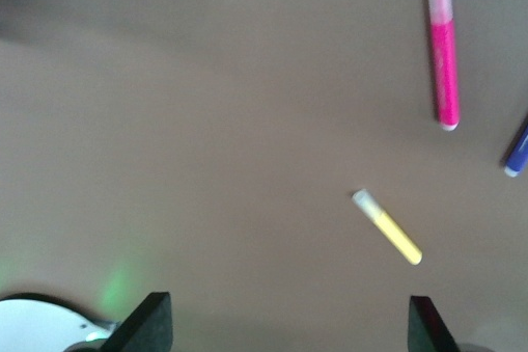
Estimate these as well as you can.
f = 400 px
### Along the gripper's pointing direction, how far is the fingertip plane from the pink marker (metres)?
0.149

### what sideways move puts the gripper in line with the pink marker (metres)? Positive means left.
-0.107

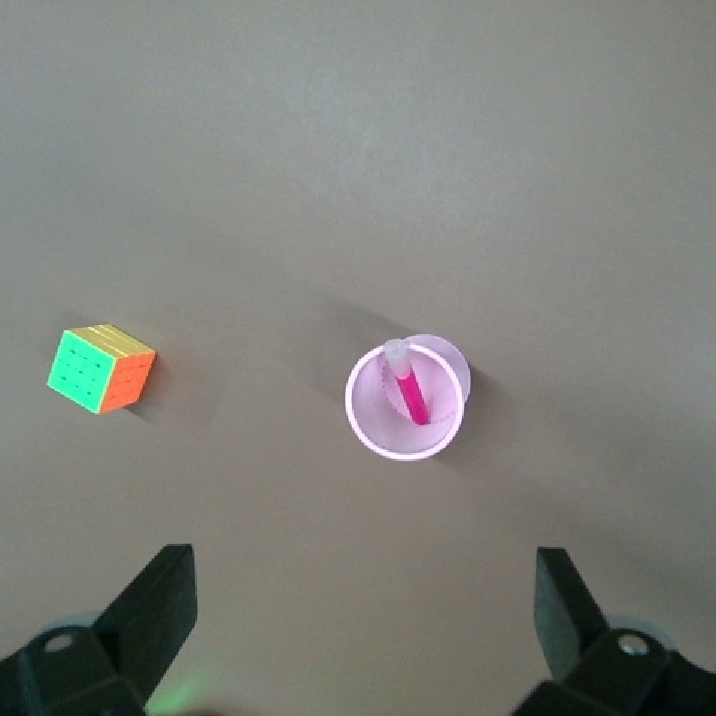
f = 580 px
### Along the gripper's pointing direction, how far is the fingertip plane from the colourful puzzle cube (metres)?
0.363

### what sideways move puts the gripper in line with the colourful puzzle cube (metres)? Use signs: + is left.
0.264

